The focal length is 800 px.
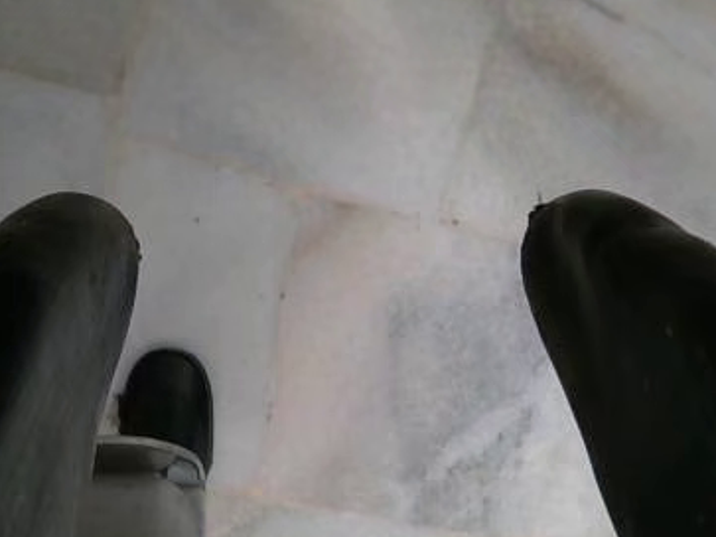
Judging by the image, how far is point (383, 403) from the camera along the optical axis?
65.1cm

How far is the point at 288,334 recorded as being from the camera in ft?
2.100

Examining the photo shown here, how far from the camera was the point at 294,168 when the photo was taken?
0.641m

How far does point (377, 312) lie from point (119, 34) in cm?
29.6

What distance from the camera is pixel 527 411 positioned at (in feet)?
2.192

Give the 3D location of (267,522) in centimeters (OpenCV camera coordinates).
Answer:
(-7.4, 20.8, 63.8)

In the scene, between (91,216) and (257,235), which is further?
(257,235)

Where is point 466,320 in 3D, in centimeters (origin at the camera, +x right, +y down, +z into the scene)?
(8.9, 4.4, 66.1)

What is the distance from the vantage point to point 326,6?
644 mm

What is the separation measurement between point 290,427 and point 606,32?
1.367 feet

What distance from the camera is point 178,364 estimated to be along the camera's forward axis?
0.621 meters

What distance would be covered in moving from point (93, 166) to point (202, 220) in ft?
0.304

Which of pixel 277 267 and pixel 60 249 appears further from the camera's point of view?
pixel 277 267

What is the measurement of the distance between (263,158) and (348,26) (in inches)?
4.91

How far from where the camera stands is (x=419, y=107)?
656 mm

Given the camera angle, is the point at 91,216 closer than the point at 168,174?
Yes

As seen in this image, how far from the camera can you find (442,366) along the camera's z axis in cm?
65.8

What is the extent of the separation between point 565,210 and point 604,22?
0.640 metres

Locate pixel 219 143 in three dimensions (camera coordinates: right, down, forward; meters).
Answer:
(-0.109, -0.098, 0.632)

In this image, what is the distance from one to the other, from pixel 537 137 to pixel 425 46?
11.8 cm

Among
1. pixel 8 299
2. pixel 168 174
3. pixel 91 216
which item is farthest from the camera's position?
pixel 168 174

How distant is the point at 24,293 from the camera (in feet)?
0.232

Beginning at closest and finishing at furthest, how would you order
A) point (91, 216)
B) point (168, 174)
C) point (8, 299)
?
point (8, 299) < point (91, 216) < point (168, 174)
